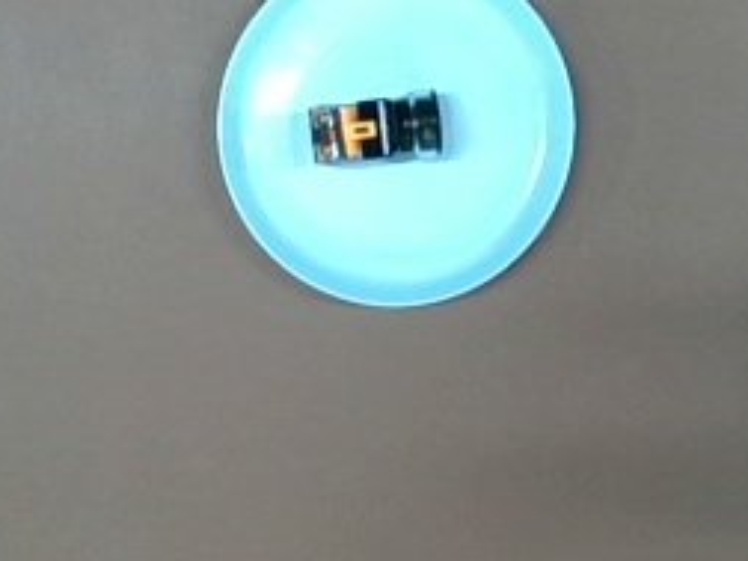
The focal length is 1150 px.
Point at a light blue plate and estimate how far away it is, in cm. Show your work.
Position in the image: (396, 19)
Opposite edges: (218, 126), (574, 126)
Size in pixels = 574 - 218 = 356 px
True size ≈ 18.6 cm
Distance from the camera = focal length × true size / size in pixels = 1150 × 18.6 / 356 = 60.1 cm
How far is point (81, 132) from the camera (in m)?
0.62
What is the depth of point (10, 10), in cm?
61.2
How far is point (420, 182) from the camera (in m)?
0.61
